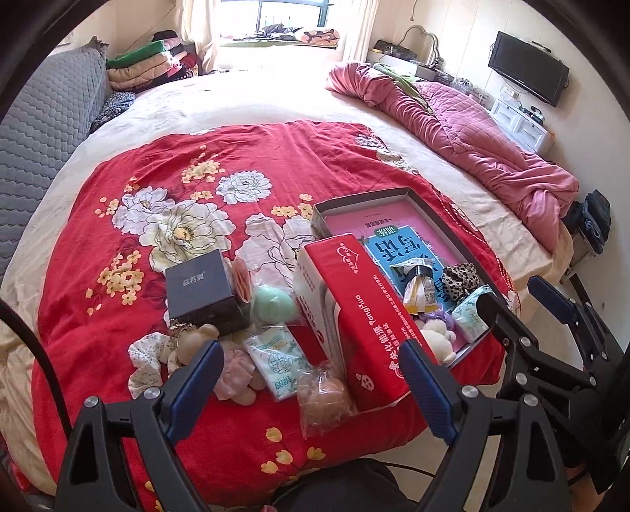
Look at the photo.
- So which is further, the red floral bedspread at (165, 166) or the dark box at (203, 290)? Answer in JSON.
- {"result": "red floral bedspread"}
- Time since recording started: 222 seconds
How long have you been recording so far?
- I have been recording for 222 seconds.
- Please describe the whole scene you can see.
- You are looking at a bedroom with a large bed covered by a red floral spread, with boxes, soft toys and small packages on it. Black gripper arms with blue pads reach in from the bottom and right. Behind the bed are a bright window, folded fabrics, a pink quilt and a wall-mounted TV.
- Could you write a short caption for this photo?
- Robot grippers reach toward boxes and small items spread over a red floral cover on a bed.
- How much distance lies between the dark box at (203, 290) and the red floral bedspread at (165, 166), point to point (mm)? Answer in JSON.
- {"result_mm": 394}
